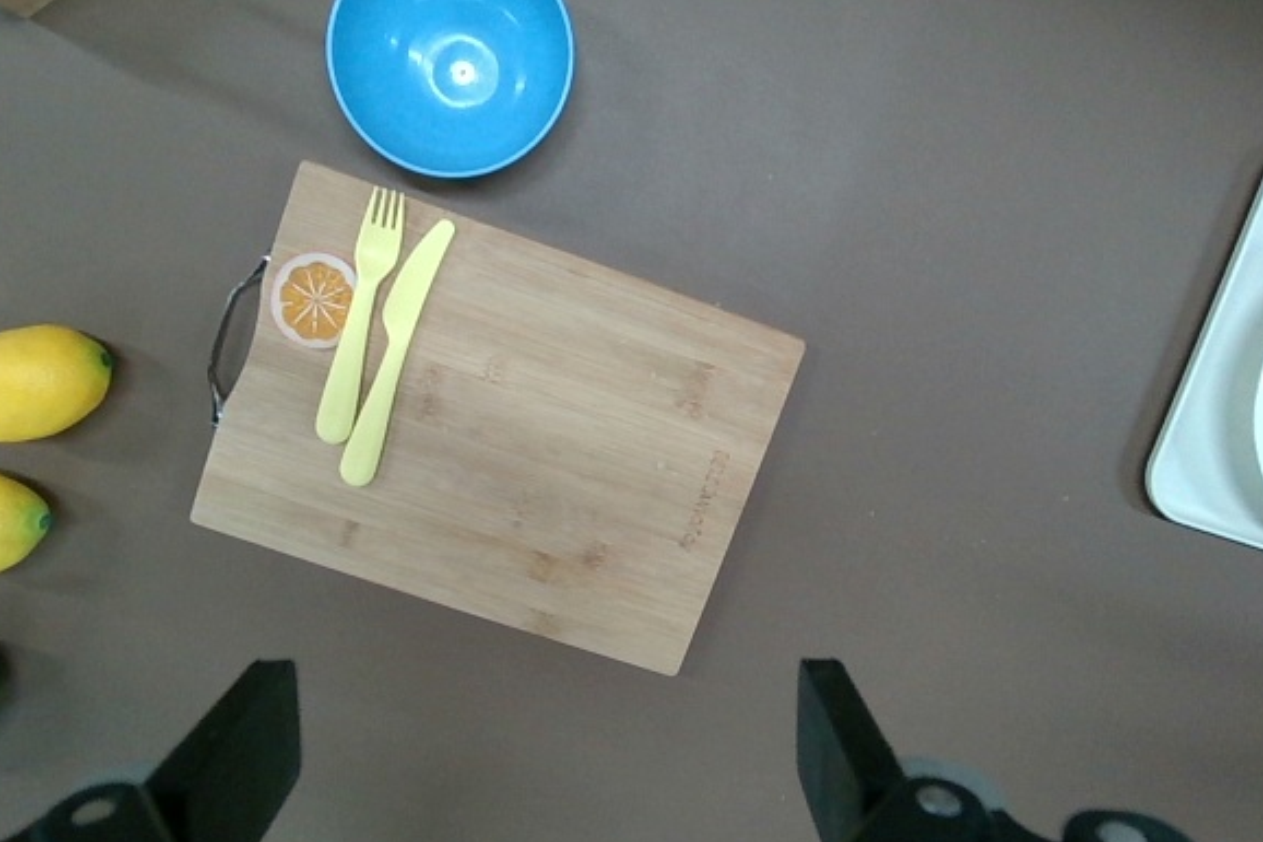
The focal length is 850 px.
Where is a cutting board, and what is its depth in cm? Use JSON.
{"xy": [499, 414], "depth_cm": 53.1}
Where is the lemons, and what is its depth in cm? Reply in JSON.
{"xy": [27, 381], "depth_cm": 47.8}
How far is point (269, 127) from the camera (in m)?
0.52
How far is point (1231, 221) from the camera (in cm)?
55.3
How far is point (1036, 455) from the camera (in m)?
0.57
